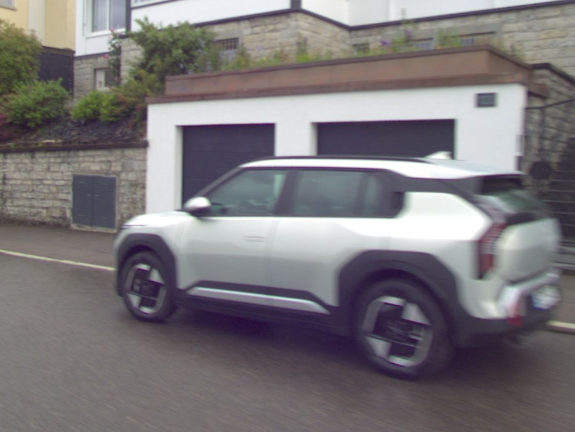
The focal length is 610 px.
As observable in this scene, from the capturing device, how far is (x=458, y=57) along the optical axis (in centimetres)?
894

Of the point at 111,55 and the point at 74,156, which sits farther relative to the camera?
the point at 111,55

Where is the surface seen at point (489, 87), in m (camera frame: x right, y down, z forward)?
(2.76, -1.73, 8.52)

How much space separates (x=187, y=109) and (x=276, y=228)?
7.16m

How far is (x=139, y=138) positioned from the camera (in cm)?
1276

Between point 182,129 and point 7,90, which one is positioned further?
point 7,90

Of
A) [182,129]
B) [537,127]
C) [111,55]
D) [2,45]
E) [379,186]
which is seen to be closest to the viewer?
[379,186]

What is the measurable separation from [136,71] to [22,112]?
11.8 feet

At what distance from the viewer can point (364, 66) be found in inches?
385

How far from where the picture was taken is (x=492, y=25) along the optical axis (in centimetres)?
1384

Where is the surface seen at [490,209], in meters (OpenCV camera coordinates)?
(1.33, -0.05, 4.18)

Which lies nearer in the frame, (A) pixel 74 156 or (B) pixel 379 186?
(B) pixel 379 186

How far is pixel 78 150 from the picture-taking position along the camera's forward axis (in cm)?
1356

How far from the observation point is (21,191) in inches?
584

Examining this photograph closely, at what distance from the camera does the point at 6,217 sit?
49.8 feet

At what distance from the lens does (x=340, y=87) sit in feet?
31.9

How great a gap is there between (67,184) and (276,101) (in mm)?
6056

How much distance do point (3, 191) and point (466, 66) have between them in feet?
38.9

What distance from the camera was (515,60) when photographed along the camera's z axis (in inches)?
390

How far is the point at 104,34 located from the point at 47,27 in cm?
1131

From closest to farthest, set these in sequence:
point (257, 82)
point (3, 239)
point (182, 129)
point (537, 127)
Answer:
point (537, 127) → point (257, 82) → point (182, 129) → point (3, 239)

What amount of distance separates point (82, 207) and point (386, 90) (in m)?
7.64

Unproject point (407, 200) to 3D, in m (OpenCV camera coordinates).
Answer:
(0.86, -0.12, 4.49)
